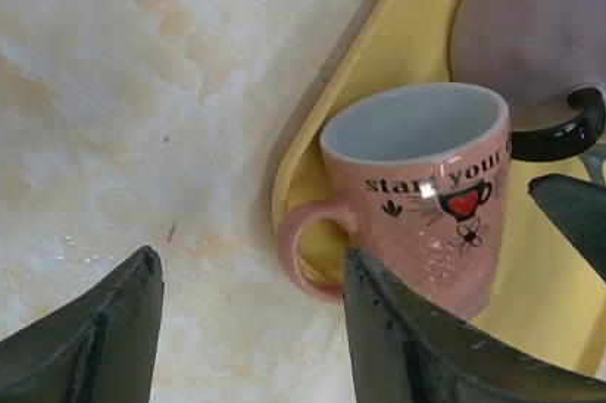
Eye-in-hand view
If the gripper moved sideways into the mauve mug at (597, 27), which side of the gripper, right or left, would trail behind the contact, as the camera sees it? Left
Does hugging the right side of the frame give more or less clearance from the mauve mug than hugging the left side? Less
